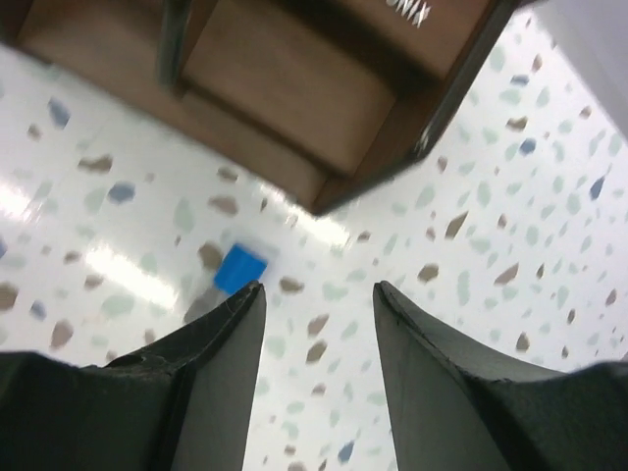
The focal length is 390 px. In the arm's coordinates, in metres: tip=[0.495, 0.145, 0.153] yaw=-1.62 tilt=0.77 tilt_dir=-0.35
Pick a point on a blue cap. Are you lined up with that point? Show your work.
Blue cap: at (242, 267)
Spot straight below the gripper: (266, 238)
Gap right in the image ~ -0.019 m
Gap up in the image ~ -0.017 m
Image right, in the arm's axes = (cos(yaw), sin(yaw)) = (cos(-1.62), sin(-1.62)) = (-0.049, -0.999)
Image up, in the arm's axes = (-sin(yaw), cos(yaw)) = (0.999, -0.049)
Move = gap right * image right + gap up * image up = -0.019 * (-0.049, -0.999) + (-0.017) * (0.999, -0.049) = (-0.016, 0.020) m
Goal = tip + move = (0.495, 0.145) + (-0.016, 0.020) = (0.479, 0.165) m
Distance to move = sqrt((-0.016)**2 + 0.020**2) = 0.026 m
Lined up (within 0.02 m)? 0.026 >= 0.02, so no
